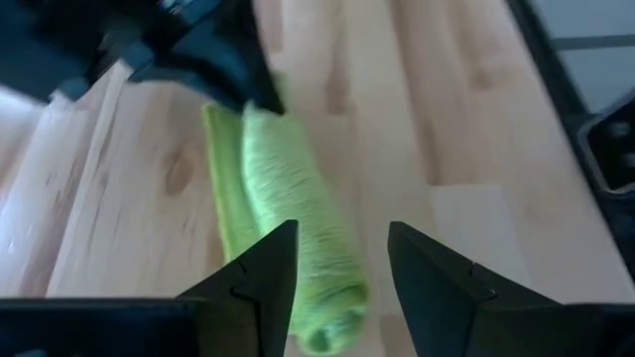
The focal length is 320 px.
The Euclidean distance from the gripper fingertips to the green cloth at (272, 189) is 6.5cm.
